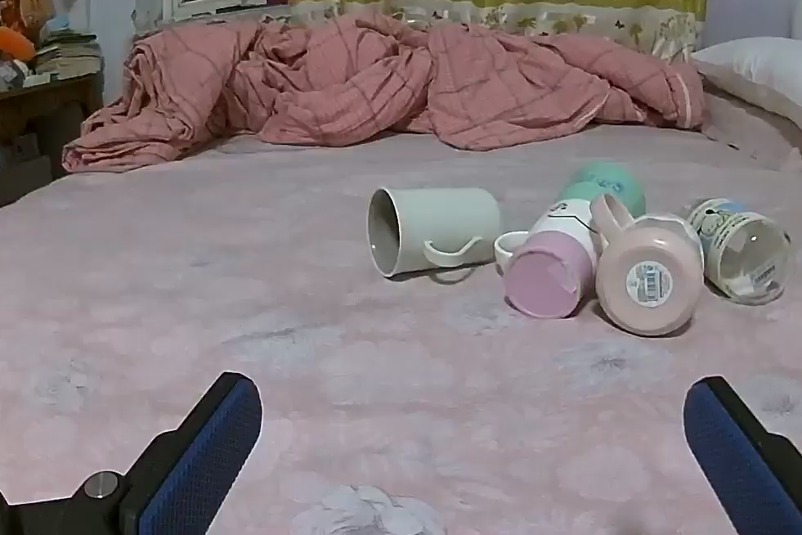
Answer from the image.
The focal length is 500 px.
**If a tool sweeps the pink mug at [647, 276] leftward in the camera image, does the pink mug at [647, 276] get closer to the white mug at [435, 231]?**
yes

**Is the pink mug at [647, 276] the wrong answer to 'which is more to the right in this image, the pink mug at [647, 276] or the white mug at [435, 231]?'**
no

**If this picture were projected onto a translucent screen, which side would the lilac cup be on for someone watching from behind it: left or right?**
left

